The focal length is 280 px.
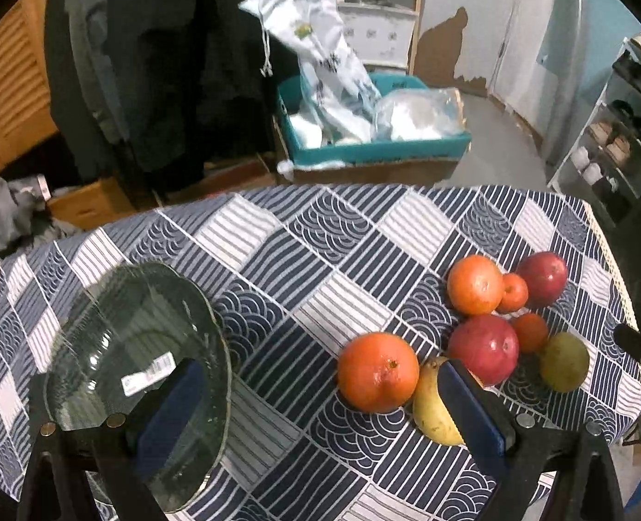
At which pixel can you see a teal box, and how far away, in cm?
[368,152], 44.2 cm

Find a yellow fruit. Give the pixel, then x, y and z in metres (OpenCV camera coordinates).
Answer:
[435,410], at (0.087, 0.111, 0.178)

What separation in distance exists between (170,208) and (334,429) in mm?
309

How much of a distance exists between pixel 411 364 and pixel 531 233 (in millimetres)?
303

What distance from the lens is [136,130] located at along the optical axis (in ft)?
1.24

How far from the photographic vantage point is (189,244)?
292 millimetres

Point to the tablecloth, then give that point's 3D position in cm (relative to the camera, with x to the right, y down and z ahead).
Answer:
(313, 262), at (-0.7, 0.2, 28.4)

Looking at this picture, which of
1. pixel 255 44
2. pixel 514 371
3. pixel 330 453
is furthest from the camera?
pixel 255 44

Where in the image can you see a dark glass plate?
(137,332)

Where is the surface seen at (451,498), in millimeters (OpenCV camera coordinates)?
(116, 205, 161)

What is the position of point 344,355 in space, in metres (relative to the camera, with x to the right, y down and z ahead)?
(0.018, 0.072, 0.207)

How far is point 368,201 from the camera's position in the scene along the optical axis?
322mm

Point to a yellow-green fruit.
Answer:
[564,362]

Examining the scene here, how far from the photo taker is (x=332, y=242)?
0.992ft

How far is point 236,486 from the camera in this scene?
17.1 cm

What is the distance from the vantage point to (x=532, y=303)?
27.0cm

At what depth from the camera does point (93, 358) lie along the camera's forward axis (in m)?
0.24

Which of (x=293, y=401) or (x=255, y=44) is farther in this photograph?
(x=255, y=44)

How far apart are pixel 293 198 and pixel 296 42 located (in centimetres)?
26.8

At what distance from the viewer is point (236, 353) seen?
0.23m

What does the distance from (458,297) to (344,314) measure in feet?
0.38
